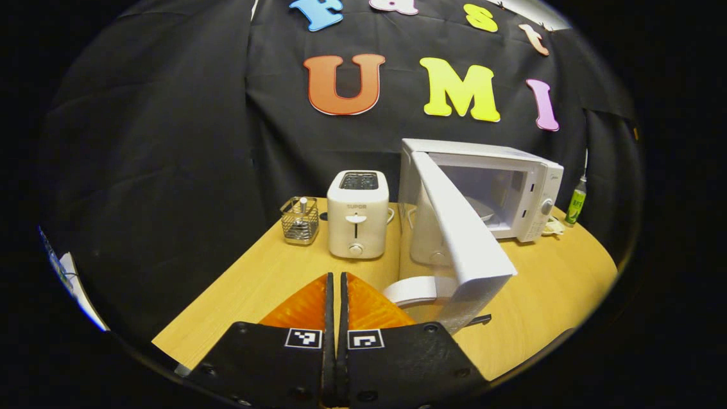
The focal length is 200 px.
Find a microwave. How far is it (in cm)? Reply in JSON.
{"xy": [499, 206], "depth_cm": 45.3}
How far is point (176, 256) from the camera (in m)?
0.505
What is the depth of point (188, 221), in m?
0.552
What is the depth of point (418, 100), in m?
0.671
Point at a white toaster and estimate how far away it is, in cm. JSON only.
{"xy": [357, 193], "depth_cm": 39.1}
